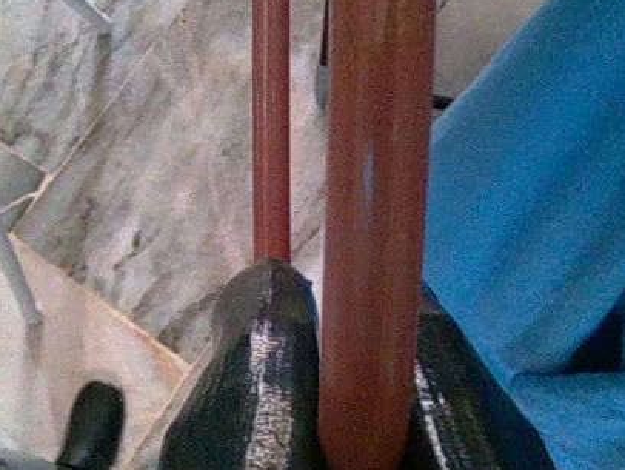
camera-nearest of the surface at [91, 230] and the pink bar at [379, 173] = pink bar at [379, 173]
